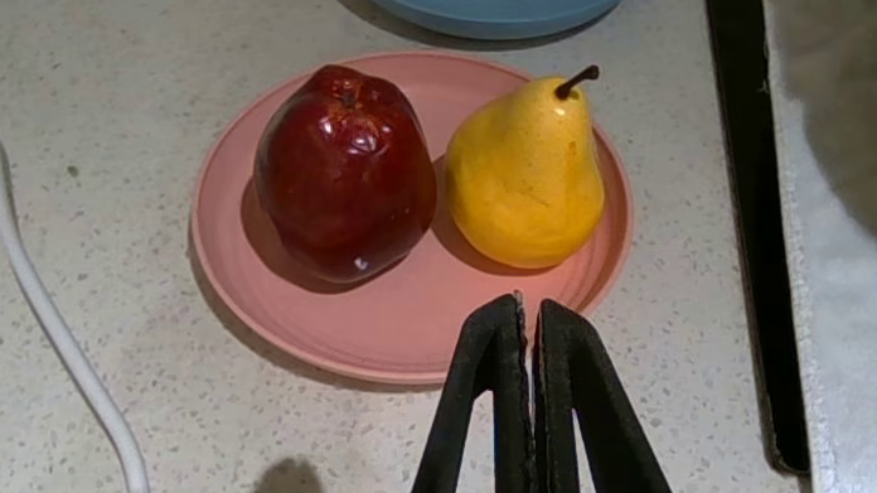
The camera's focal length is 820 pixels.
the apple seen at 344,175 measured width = 2.7 inches.
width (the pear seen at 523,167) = 2.5 inches.
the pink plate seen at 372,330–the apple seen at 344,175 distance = 2.6 inches.
